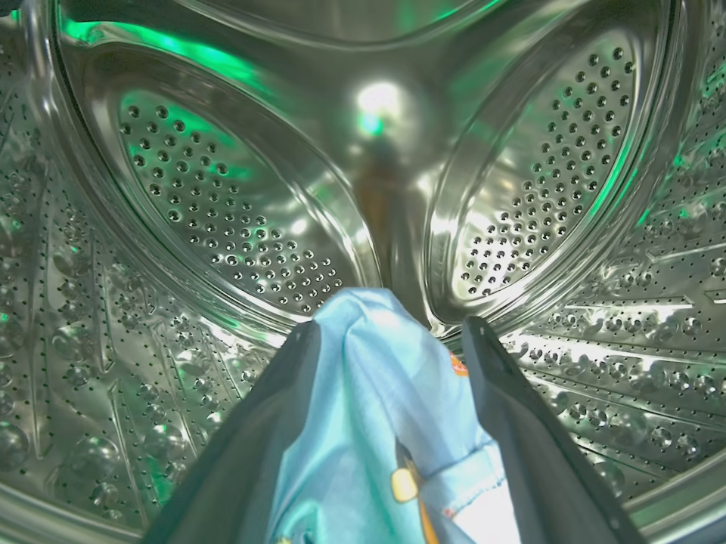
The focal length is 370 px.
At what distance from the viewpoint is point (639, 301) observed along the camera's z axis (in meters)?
0.282

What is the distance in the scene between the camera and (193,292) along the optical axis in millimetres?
370

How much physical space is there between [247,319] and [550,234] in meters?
0.316

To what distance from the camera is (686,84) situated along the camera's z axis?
0.817 ft

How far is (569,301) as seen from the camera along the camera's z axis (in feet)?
1.135

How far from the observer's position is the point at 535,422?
0.069 metres

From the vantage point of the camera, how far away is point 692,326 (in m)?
0.238

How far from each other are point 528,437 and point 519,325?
0.340 m

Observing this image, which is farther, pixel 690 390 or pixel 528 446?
pixel 690 390

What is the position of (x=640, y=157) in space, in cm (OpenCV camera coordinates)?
(24.1, -10.0, 29.2)

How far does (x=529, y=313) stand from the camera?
0.377 meters

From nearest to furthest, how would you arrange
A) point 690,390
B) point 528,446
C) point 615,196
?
point 528,446
point 690,390
point 615,196

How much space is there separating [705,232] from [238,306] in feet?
1.355

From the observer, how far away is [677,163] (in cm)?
26.6

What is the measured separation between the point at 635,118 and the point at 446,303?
24.2 centimetres

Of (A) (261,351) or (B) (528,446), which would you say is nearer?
(B) (528,446)

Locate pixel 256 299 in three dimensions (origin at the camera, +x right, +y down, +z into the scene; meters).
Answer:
(-0.110, 0.028, 0.398)

